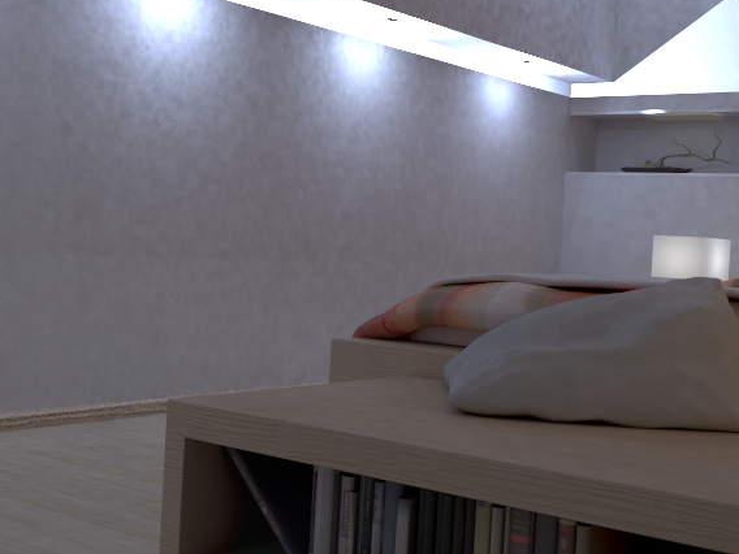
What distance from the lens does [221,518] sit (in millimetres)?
1849

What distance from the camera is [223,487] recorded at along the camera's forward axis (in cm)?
185

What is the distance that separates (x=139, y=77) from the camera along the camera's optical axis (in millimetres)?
3433

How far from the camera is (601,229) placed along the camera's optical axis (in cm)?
538

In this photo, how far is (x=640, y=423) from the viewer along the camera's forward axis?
5.74 ft

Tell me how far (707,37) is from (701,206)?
2.46ft

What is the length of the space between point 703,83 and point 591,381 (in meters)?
3.64

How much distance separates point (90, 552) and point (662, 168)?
12.6ft

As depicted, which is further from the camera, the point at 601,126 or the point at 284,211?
the point at 601,126

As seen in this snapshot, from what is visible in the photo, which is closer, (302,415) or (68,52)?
(302,415)

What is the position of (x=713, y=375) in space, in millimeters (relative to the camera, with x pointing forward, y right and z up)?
(1784, 535, -153)

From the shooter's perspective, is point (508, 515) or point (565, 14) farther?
point (565, 14)

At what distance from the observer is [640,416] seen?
1.75 meters

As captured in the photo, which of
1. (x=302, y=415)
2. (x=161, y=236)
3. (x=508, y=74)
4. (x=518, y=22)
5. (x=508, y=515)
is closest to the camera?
(x=508, y=515)

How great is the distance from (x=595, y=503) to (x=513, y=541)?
7.3 inches

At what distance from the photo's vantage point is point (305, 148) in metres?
4.02

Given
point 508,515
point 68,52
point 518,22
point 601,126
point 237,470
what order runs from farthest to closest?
point 601,126 > point 518,22 > point 68,52 > point 237,470 > point 508,515

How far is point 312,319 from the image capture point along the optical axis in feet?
13.5

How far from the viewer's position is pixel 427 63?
4.56 m

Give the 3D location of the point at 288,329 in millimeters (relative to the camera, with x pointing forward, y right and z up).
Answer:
(4017, -282, -183)

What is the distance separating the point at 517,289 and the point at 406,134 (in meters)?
2.24

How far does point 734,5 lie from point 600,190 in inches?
39.7

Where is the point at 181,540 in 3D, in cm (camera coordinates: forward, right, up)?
(178, -29, -41)
